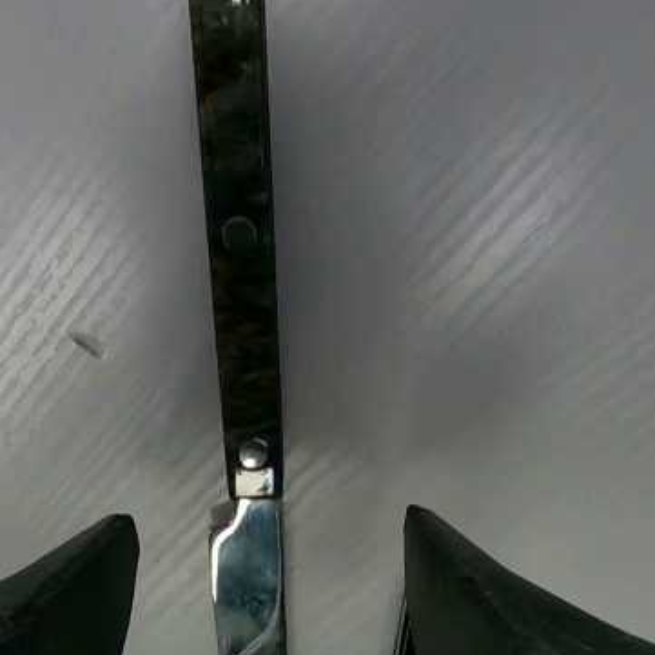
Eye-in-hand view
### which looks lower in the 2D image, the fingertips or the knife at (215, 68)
the fingertips

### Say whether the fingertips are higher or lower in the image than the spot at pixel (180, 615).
higher

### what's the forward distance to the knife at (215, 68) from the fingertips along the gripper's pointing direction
about 5 centimeters

